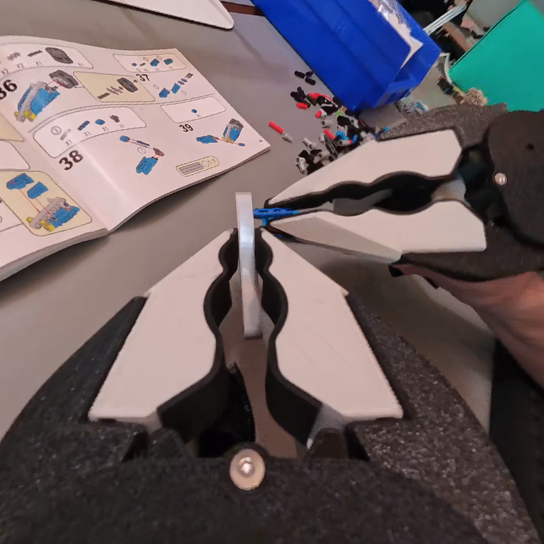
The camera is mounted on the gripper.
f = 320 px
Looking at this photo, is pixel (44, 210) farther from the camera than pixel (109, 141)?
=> no
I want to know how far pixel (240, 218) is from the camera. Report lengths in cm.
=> ~14.8 cm
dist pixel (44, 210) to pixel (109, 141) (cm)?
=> ~6.2 cm
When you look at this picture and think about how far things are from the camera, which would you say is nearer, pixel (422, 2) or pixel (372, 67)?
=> pixel (372, 67)
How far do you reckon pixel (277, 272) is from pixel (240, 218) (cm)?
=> ~5.3 cm
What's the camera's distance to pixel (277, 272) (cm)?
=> ~10.5 cm
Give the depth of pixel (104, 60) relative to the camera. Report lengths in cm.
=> ~21.7 cm
